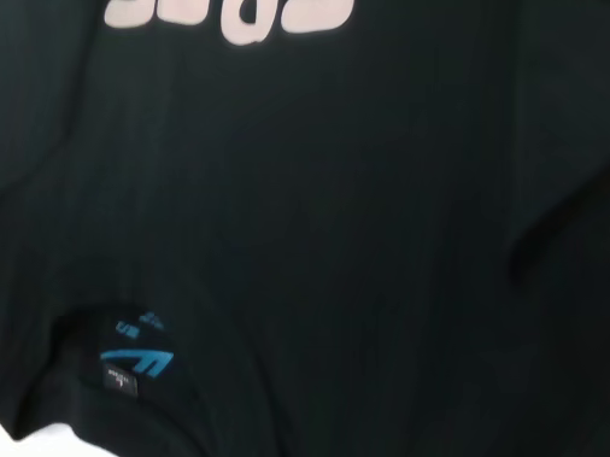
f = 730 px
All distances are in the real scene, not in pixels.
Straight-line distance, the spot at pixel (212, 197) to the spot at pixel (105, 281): 76 millimetres.
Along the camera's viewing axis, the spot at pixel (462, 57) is 230 millimetres out.
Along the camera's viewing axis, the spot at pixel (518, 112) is 209 millimetres out.
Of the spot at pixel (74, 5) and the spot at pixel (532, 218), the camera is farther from the spot at pixel (74, 5).
